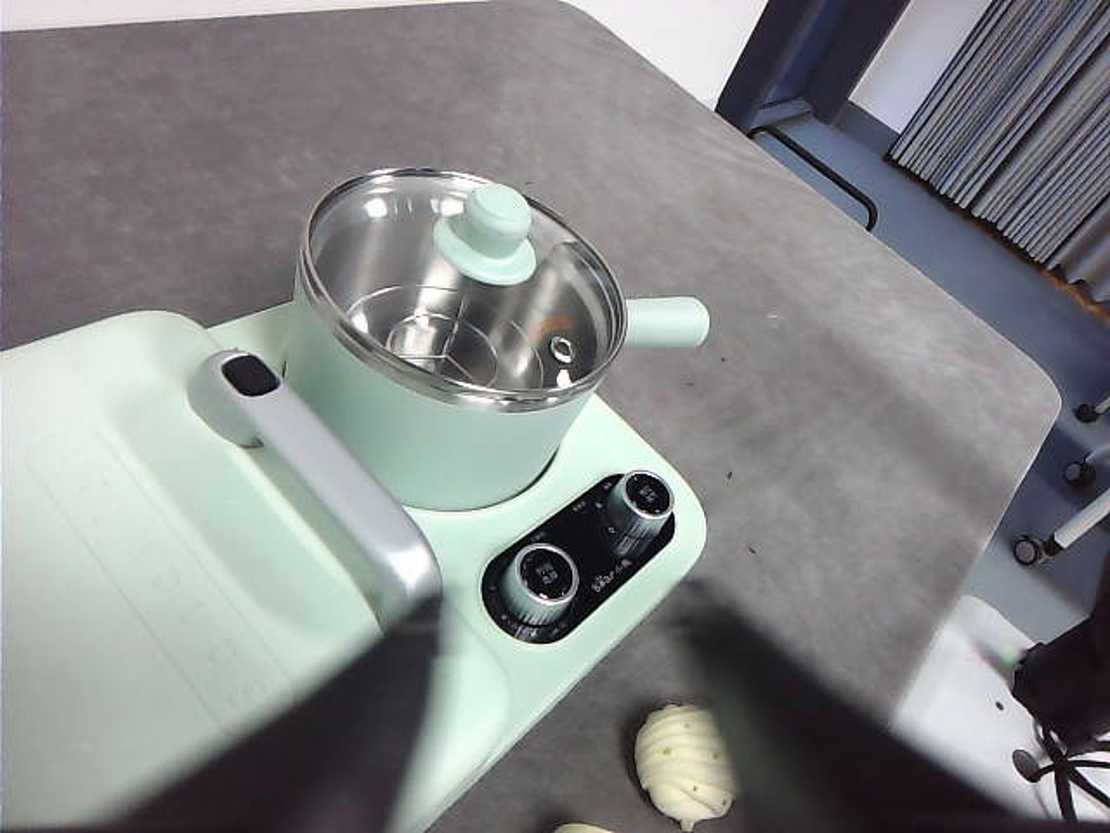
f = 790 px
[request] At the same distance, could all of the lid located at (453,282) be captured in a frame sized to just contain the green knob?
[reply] no
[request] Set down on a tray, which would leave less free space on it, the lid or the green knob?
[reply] the lid
